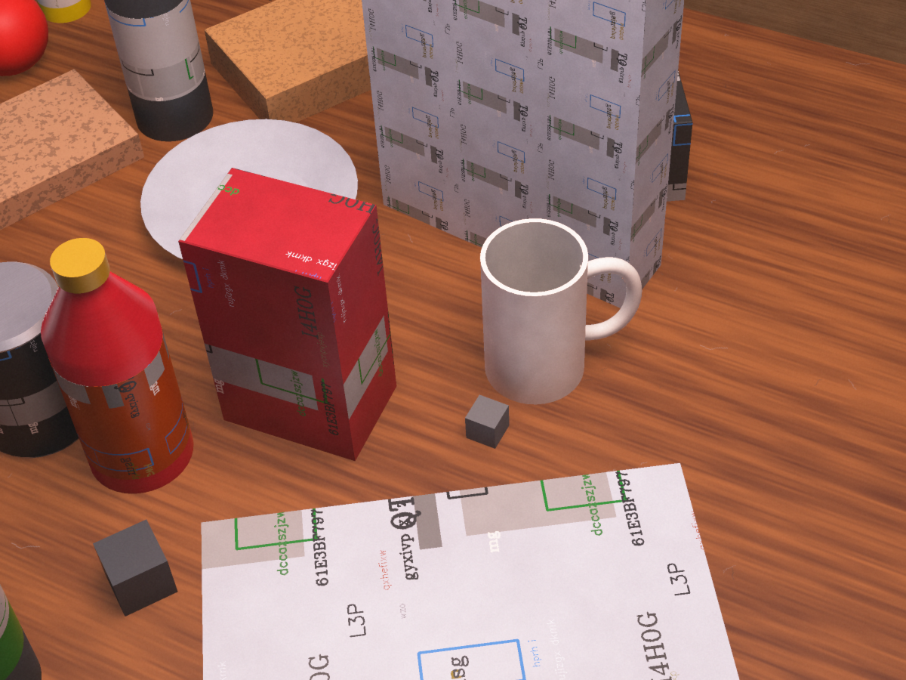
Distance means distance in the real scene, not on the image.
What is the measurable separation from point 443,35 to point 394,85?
0.072m

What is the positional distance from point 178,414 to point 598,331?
27.1 cm

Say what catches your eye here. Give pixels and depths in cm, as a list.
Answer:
- bottle (115,372): 85.3 cm
- cube (487,421): 93.7 cm

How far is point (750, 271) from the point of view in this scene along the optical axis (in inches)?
40.93

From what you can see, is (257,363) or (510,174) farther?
(510,174)

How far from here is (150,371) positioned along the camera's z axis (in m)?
0.872

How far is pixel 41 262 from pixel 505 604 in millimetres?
434

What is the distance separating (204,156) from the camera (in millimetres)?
1123

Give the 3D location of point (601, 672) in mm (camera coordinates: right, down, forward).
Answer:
(83, 186, 844)

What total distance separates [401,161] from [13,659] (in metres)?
0.430

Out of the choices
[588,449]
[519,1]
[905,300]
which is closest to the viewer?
[519,1]

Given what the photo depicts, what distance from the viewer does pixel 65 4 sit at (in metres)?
1.246

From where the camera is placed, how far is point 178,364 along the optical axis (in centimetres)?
100.6

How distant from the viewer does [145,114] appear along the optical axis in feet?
3.739

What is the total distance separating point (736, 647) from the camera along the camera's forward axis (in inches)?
33.48

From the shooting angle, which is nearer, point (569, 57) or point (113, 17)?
point (569, 57)

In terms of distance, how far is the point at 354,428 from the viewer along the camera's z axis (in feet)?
3.047

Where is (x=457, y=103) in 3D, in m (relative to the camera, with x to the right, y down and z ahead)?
(0.003, -0.153, 0.976)
